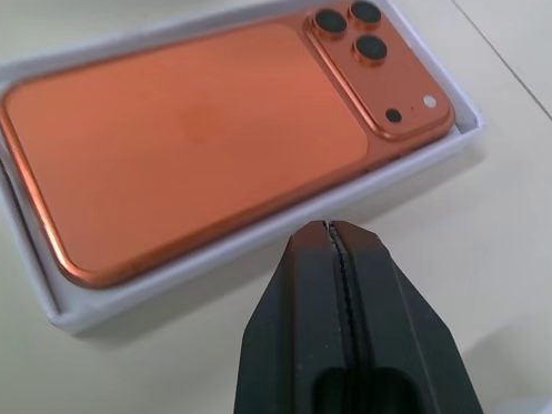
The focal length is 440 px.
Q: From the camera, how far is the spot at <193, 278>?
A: 6.0in
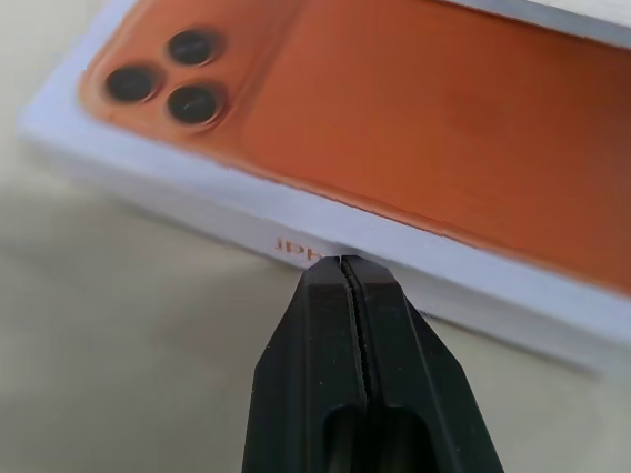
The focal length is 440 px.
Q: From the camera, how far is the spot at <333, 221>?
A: 3.6in
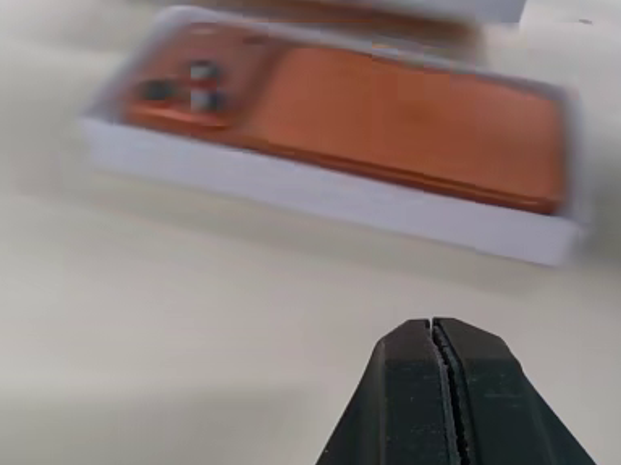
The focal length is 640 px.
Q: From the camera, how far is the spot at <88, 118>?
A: 9.0in
